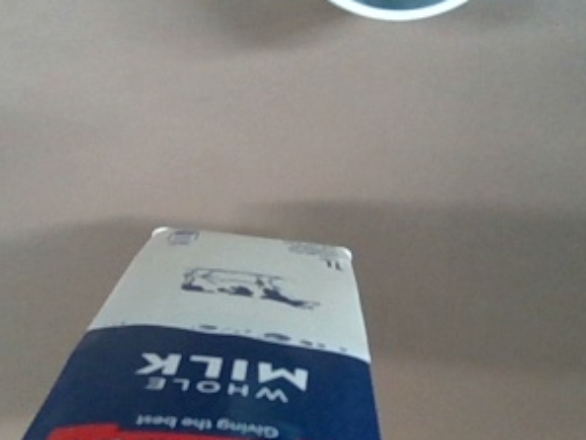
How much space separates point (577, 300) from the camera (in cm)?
38.2

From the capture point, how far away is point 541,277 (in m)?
0.377

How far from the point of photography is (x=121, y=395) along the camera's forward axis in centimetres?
14.5

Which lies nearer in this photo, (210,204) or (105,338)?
(105,338)

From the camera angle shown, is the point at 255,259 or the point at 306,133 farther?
the point at 306,133

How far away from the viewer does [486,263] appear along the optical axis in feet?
1.226

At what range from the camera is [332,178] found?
14.14 inches

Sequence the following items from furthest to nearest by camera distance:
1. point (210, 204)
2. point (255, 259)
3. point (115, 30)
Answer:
point (210, 204), point (115, 30), point (255, 259)

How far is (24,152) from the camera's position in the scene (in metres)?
0.348

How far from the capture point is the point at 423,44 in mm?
345

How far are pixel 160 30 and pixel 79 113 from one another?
0.052 m

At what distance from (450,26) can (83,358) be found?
24.2 centimetres

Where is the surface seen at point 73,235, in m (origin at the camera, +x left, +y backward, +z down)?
(0.104, -0.360, 0.008)

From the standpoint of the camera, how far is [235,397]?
14.8cm

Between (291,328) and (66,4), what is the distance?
21.3 centimetres

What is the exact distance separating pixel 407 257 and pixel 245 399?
9.18 inches

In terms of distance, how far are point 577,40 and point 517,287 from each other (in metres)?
0.115

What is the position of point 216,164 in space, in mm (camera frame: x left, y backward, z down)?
(36, -355, -25)

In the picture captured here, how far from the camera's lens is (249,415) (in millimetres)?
141

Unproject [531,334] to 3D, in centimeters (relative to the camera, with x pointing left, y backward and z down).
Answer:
(-11.9, -38.5, 5.8)

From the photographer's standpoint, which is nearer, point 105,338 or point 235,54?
point 105,338

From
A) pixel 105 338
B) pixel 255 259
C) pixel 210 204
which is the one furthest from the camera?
pixel 210 204

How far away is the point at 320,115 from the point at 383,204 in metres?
0.051
